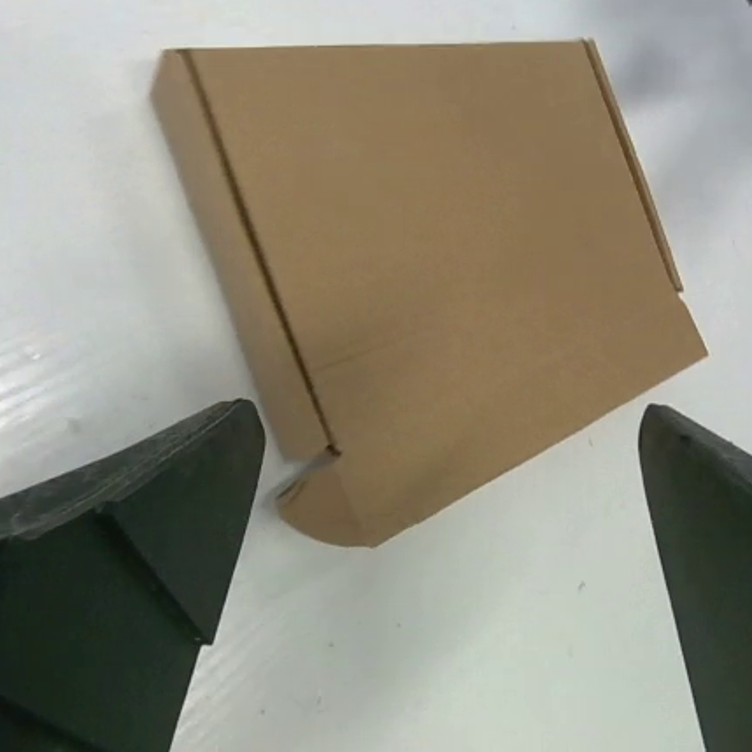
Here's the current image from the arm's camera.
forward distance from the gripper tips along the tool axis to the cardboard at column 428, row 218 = 0.108 m
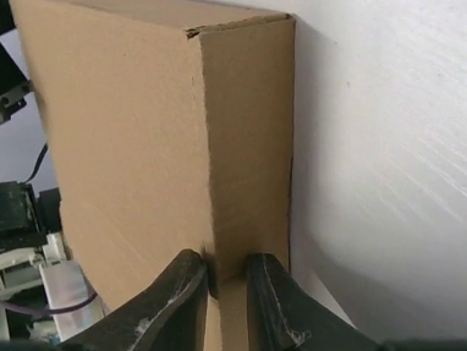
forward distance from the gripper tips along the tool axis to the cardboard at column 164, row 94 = 0.030 m
